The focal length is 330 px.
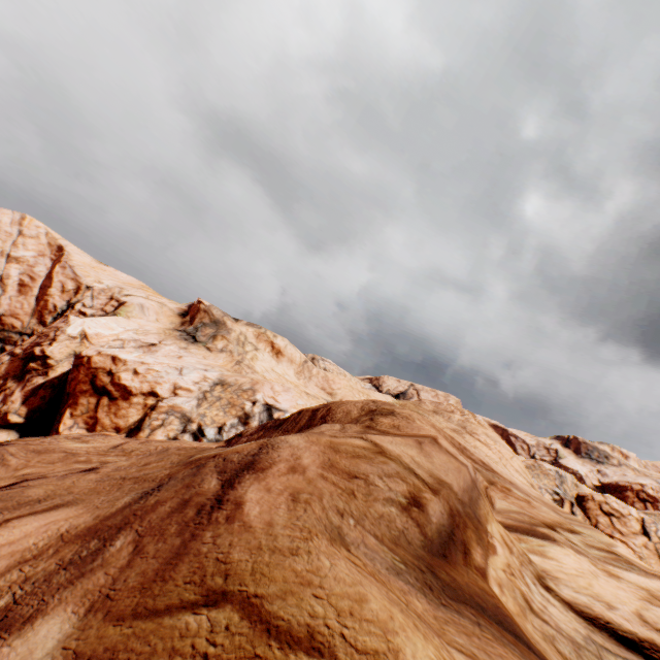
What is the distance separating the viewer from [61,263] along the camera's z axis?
34.4 m

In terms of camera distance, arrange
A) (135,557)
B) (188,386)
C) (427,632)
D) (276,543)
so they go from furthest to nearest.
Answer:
(188,386)
(135,557)
(276,543)
(427,632)

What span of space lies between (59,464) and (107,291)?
33.9m

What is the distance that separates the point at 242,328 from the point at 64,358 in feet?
57.7

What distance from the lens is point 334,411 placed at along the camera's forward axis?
10281mm

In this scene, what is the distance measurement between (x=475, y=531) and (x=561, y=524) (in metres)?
3.35

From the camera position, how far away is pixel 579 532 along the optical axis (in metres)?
6.84

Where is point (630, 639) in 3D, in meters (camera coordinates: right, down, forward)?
(4.07, 4.20, 4.47)

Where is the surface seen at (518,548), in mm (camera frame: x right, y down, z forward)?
(3279, 3800, 5750)

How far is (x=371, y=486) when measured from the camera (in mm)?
5023

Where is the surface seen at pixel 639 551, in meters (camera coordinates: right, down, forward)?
(36.77, 26.25, 39.16)

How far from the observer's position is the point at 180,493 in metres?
4.67

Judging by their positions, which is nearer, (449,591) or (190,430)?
(449,591)

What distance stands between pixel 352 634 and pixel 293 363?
3894 centimetres

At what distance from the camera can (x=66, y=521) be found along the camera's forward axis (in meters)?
4.20

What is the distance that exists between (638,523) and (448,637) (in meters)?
59.5

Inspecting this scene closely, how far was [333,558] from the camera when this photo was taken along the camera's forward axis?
10.2 feet

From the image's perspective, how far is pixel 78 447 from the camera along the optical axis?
9.66m

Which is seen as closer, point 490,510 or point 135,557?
point 135,557

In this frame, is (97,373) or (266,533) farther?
(97,373)

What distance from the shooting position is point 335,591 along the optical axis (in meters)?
2.70

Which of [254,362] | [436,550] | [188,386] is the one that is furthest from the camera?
[254,362]

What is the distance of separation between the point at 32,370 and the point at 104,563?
1114 inches
